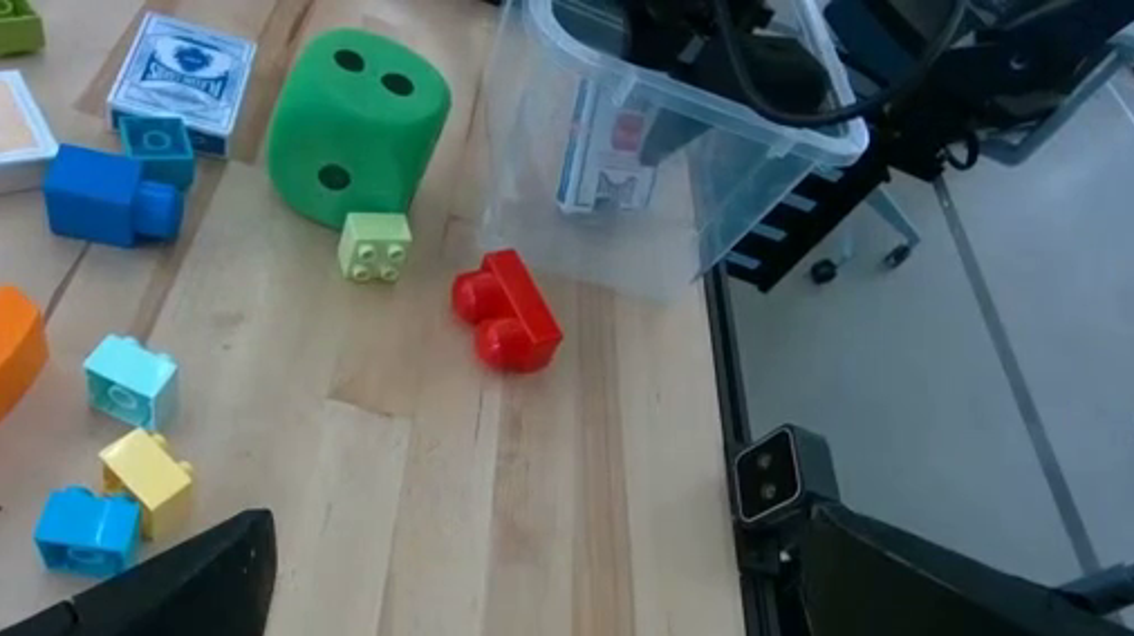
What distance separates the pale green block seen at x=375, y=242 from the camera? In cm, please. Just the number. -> 38
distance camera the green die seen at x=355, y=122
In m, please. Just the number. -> 0.36
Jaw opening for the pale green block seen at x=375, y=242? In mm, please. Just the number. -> 37
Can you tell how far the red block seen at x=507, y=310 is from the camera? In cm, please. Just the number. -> 39
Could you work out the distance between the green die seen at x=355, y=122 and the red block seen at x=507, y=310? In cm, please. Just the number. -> 12
